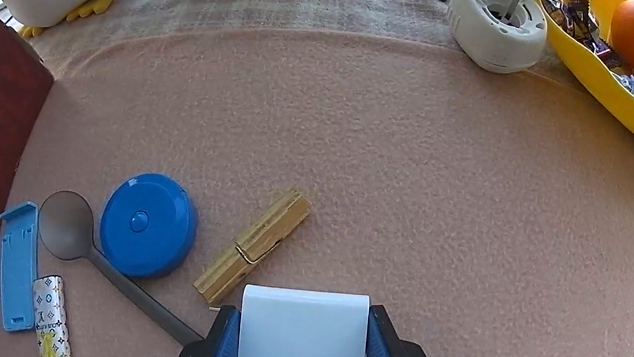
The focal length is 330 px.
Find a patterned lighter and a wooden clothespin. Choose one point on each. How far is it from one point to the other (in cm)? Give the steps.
Patterned lighter: at (49, 300), depth: about 13.7 cm
Wooden clothespin: at (286, 215), depth: about 13.9 cm
Gap in the image plane: about 13.5 cm
Depth gap = 13.9 - 13.7 = 0.2 cm
Total distance = sqrt(gap in the image plane^2 + depth gap^2) = sqrt(13.5^2 + 0.2^2) = 13.5 cm
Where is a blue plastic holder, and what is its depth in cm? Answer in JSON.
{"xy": [19, 222], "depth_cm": 15.9}
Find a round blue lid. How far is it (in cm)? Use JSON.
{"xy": [148, 227], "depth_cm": 14.0}
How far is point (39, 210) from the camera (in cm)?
16.2
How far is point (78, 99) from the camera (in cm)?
18.4
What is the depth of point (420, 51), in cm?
17.6
